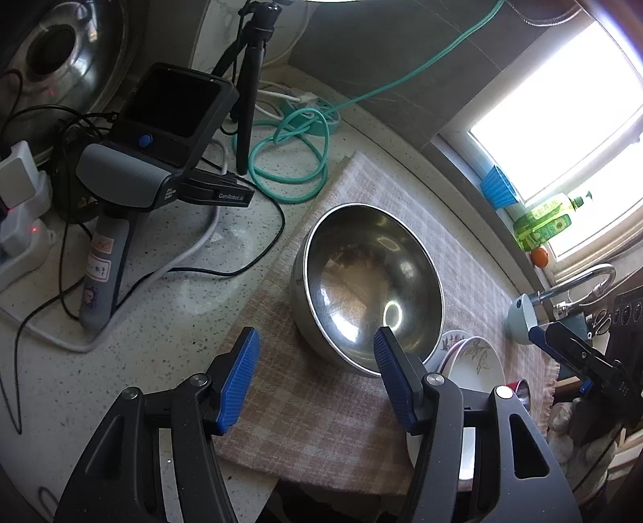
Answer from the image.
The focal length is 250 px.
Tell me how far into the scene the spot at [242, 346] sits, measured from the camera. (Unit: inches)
It's about 3.8 inches away.
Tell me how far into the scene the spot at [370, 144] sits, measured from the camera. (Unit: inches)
It's about 18.6 inches away.
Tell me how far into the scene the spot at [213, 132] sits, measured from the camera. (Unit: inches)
It's about 6.3 inches away.
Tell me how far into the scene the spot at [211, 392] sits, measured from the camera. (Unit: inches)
It's about 2.8 inches away.
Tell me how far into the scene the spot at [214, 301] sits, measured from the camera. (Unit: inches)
It's about 8.5 inches away.
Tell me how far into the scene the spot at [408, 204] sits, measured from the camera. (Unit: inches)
It's about 14.9 inches away.
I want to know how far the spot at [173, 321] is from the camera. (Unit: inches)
About 7.5 inches.
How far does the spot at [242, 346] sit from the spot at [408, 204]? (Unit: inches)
Around 14.3 inches.
